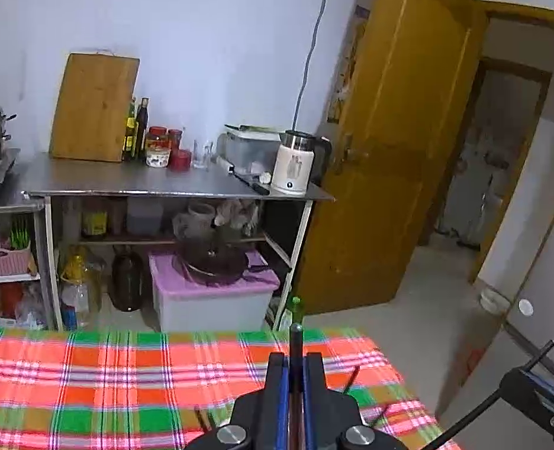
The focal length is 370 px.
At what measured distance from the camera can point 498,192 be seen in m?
3.592

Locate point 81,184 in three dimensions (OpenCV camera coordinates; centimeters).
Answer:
(-66.2, -15.4, 110.5)

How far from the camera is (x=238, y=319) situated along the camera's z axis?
1549 mm

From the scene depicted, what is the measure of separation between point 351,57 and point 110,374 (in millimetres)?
1667

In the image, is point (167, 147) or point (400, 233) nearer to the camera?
point (167, 147)

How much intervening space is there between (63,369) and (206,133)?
135.3 cm

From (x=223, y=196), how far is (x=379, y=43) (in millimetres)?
956

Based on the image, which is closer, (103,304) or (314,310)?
(103,304)

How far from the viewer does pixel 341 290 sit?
199.6 cm

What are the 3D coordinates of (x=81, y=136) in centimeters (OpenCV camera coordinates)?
(-81.4, -39.0, 134.0)

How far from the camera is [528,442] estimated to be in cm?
87.8

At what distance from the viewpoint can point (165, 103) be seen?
59.20 inches

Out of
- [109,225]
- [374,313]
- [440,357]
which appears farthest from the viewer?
[374,313]

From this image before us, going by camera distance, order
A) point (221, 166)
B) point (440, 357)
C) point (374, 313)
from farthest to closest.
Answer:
1. point (374, 313)
2. point (440, 357)
3. point (221, 166)

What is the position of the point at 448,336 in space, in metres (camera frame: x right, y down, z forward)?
(1.096, 0.690, 2.057)

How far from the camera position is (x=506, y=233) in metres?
2.610

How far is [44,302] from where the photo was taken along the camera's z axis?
3.716 ft

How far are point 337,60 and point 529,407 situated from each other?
6.265 ft

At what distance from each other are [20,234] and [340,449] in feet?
4.300

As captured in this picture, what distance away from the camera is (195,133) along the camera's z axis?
5.331 ft

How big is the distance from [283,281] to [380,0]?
1.359m

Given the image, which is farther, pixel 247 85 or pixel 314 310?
pixel 314 310

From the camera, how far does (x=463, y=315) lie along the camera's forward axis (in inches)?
92.06
